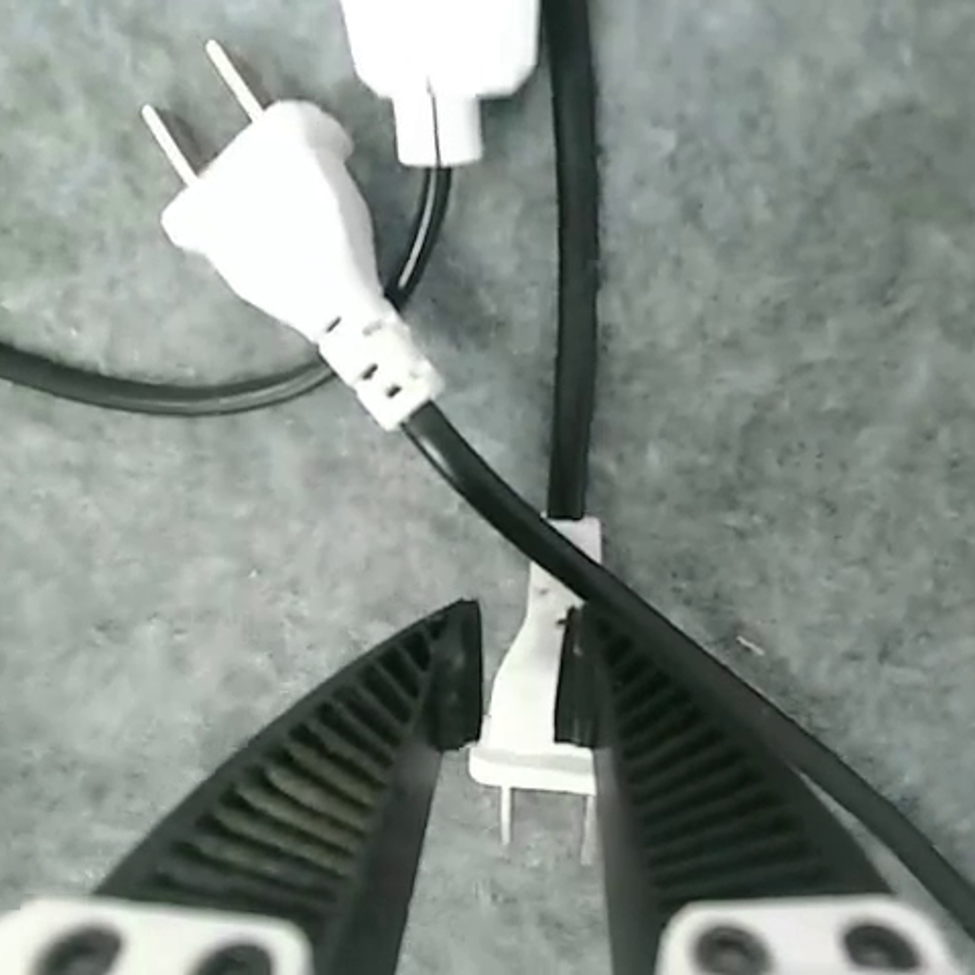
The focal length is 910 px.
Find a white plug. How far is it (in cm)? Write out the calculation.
Position in the image: (277, 214)
Opposite edges: (247, 299), (352, 180)
Apparent span = √((352 - 247)² + (299 - 180)²) = 159 px
Actual span ≈ 1.9 cm
Depth = focal length × actual span / apparent span = 910 × 1.9 / 159 = 10.9 cm
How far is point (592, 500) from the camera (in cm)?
13.2
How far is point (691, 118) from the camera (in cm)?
11.9
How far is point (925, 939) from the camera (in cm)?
7.5
